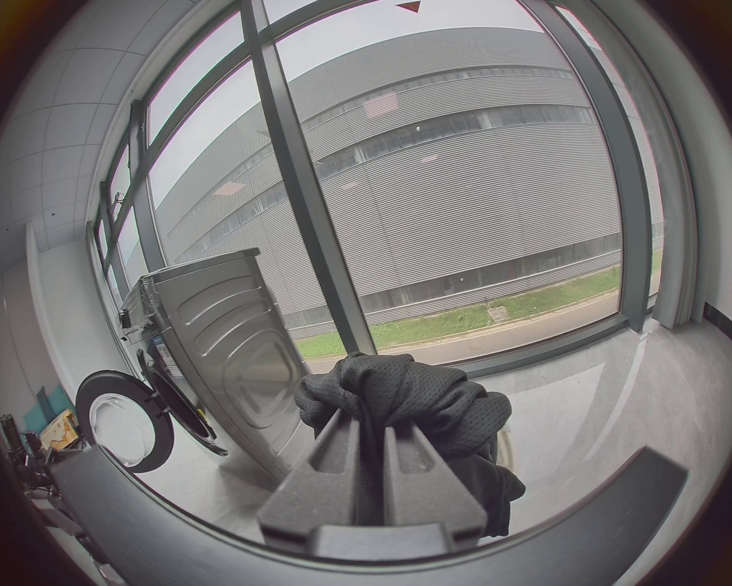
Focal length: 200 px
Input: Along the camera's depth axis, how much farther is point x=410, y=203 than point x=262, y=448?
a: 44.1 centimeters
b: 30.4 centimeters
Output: b: 30.4 centimeters
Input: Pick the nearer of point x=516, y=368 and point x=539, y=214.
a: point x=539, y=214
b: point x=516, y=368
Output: a: point x=539, y=214
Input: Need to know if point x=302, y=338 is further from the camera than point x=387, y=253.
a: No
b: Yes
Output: b: Yes
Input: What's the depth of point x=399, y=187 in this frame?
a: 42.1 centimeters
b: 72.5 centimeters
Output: b: 72.5 centimeters
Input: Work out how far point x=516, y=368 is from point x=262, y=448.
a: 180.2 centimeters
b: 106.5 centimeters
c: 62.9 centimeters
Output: b: 106.5 centimeters
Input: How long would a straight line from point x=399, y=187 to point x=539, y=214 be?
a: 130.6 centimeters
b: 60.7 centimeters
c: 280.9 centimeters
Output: b: 60.7 centimeters
